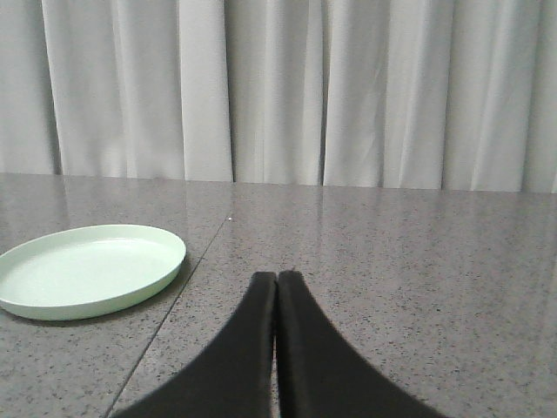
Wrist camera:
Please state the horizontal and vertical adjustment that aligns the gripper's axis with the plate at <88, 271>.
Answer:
left by 191 millimetres, then down by 162 millimetres
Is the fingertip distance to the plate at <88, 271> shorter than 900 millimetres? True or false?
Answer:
true
